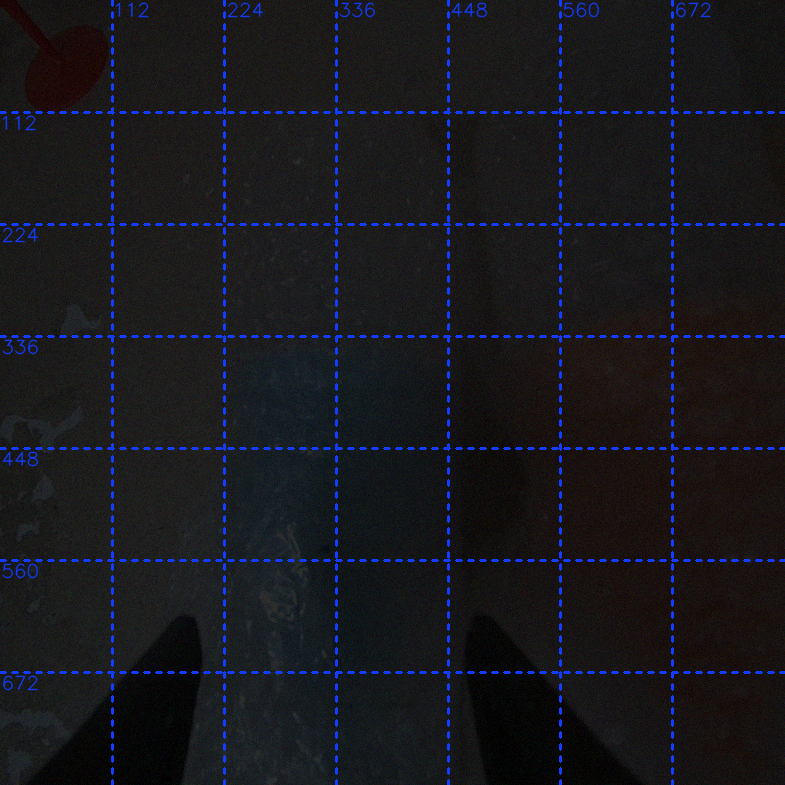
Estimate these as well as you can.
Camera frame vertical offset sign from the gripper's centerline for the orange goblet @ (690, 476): Up
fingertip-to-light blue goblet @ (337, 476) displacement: Right by 0.1 cm / up by 0.9 cm / forward by 4.3 cm
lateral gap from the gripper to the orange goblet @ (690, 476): Right by 8.8 cm
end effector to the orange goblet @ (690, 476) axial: 2.7 cm
